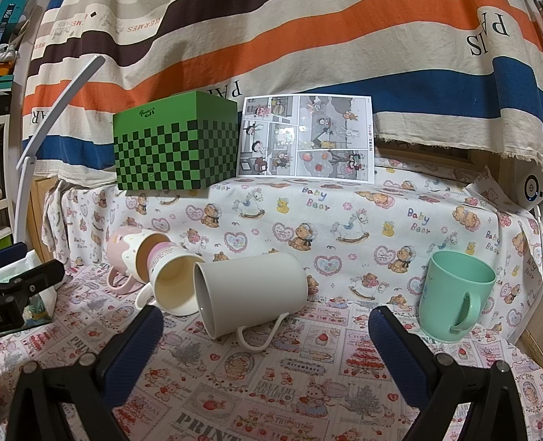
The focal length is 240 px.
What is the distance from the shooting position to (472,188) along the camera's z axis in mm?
286

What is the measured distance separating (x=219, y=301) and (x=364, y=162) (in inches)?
11.69

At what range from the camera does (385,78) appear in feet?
1.004

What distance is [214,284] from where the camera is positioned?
0.696ft

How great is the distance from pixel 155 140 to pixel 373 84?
35.1 cm

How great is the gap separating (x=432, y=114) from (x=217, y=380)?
40.7cm

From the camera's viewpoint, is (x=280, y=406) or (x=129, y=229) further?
(x=129, y=229)

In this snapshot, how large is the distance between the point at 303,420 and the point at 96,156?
562 mm

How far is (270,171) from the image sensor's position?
1.277ft

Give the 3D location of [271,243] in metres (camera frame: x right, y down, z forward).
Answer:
(0.000, 0.030, 0.322)

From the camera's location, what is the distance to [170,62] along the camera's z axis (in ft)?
1.097

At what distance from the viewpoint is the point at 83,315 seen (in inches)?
9.27

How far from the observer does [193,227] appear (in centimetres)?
35.1

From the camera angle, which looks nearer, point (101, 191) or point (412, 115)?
point (412, 115)

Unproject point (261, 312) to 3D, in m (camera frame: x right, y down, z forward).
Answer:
(-0.010, 0.092, 0.232)

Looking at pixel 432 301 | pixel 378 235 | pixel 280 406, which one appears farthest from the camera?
pixel 378 235

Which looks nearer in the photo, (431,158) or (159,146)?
(159,146)

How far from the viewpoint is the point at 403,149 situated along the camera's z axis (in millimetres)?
356

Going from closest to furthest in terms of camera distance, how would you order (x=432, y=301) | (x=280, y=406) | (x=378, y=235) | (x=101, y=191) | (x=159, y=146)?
1. (x=280, y=406)
2. (x=432, y=301)
3. (x=378, y=235)
4. (x=159, y=146)
5. (x=101, y=191)

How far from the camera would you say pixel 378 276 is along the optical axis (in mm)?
287

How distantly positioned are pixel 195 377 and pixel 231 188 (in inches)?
9.04

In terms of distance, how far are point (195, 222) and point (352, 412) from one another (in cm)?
31.0

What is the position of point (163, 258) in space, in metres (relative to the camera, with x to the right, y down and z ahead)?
(-0.125, 0.042, 0.261)
